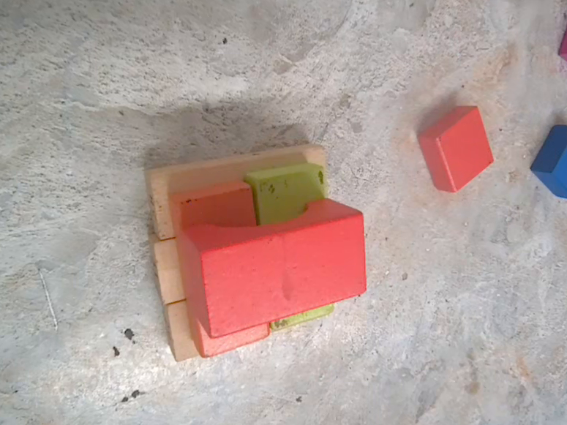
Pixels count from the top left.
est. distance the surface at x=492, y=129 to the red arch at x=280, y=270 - 17.0 cm
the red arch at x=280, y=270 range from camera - 16.4 cm
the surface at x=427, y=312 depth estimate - 27.6 cm
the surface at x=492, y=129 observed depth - 27.0 cm
